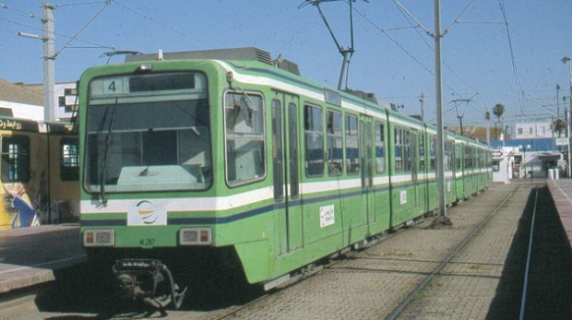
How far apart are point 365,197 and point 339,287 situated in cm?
348

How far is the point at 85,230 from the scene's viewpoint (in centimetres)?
918

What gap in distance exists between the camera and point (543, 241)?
18.5m

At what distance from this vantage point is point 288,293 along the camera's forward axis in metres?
10.9

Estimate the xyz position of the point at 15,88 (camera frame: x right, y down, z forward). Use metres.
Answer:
(-16.13, -4.29, 46.47)

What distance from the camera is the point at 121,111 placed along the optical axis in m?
9.13

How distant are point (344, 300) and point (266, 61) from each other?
3.41m

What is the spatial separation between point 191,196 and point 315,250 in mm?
3135

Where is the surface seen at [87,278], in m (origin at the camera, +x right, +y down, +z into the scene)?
(-2.87, 1.72, 11.26)

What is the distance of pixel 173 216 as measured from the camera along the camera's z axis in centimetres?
883

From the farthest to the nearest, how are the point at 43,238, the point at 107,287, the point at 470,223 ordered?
the point at 470,223 → the point at 43,238 → the point at 107,287

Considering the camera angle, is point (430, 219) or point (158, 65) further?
point (430, 219)

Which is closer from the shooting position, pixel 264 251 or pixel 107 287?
pixel 264 251

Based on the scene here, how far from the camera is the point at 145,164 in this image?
9.00 m

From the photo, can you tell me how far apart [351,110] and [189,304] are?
4946mm

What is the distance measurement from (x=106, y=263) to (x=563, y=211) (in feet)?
49.7

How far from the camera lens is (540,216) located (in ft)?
88.5

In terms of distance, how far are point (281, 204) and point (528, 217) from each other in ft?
60.1

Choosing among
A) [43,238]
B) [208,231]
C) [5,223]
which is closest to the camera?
[208,231]

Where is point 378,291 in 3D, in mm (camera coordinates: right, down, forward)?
(1308, 1862, 11008)

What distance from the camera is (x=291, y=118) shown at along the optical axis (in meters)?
10.4

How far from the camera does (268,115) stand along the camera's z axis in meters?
9.59
